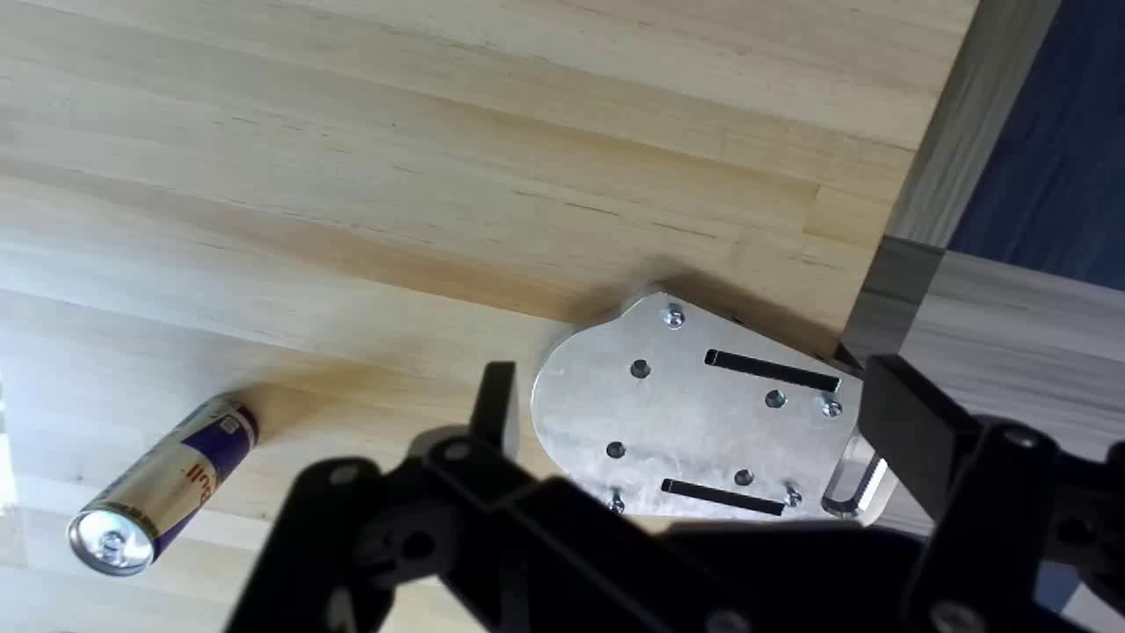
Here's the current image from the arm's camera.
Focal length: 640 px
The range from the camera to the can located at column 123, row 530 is 384mm.
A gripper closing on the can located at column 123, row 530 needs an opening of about 51mm.
